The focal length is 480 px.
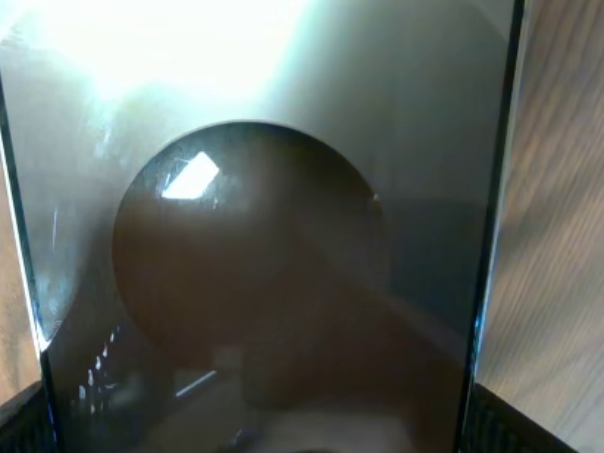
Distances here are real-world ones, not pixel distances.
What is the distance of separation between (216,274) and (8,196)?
0.176 meters

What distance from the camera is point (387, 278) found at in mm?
78

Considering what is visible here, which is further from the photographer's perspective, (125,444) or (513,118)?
(513,118)

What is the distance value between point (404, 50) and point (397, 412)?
2.34 inches

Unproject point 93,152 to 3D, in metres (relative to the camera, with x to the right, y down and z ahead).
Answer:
(-0.032, -0.011, 0.070)

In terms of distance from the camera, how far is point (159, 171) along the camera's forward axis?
0.072 metres

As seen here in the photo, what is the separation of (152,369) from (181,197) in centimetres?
3.2

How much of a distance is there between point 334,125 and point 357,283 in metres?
0.025

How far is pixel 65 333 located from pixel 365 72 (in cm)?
6.5

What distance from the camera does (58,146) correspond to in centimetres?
7.0

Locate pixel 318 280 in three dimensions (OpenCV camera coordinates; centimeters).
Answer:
(0.2, 0.9, 7.7)

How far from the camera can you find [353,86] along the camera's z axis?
69 mm

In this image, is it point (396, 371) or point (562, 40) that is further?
point (562, 40)

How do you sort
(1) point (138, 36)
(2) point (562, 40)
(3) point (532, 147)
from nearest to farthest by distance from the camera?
1. (1) point (138, 36)
2. (2) point (562, 40)
3. (3) point (532, 147)

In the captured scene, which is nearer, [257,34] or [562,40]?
[257,34]

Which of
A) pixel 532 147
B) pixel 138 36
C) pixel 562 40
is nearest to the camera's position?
pixel 138 36

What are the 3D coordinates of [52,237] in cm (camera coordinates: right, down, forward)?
(-4.1, 0.2, 7.5)

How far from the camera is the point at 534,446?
0.214 ft

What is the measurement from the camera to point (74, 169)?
7.1 cm

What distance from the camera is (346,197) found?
2.90 inches

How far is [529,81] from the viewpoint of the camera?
246 mm

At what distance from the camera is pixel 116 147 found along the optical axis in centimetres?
7.0
